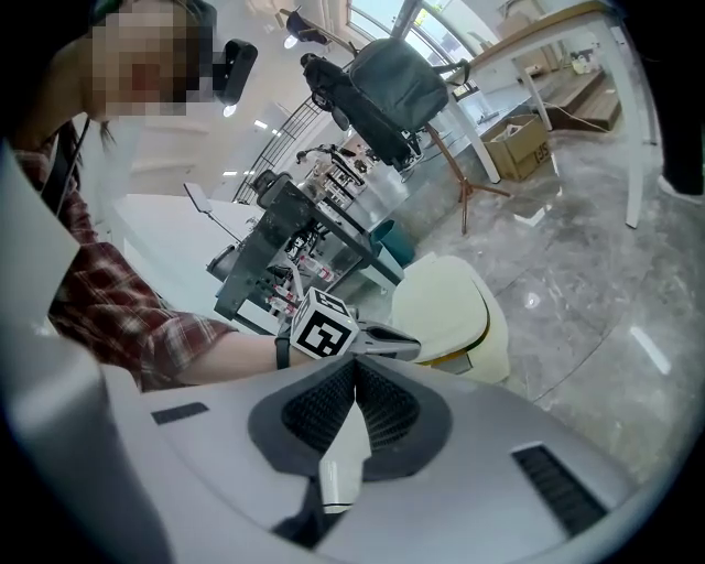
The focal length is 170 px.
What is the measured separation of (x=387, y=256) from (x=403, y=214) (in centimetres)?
42.0

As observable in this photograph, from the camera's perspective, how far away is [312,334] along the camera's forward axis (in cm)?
18.9

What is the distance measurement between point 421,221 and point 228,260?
2.25m

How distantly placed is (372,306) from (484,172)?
138.0 cm

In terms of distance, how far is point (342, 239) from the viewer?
0.76 meters

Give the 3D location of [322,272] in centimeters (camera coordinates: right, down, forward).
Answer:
(-19.3, -0.3, 100.1)

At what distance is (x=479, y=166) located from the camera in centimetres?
96.7

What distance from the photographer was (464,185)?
0.83 metres

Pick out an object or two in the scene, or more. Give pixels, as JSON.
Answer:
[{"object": "bin", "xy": [452, 315]}]

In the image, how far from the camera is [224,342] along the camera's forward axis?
209 mm

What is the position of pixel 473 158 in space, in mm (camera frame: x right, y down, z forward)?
(891, -860, 935)

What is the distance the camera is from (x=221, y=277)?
1668 millimetres

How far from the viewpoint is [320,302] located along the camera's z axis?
0.20m

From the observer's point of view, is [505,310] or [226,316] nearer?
[505,310]

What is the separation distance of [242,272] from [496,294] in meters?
1.22

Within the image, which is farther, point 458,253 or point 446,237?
point 446,237

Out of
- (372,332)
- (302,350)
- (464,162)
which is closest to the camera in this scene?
(302,350)

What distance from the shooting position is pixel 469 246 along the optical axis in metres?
0.84
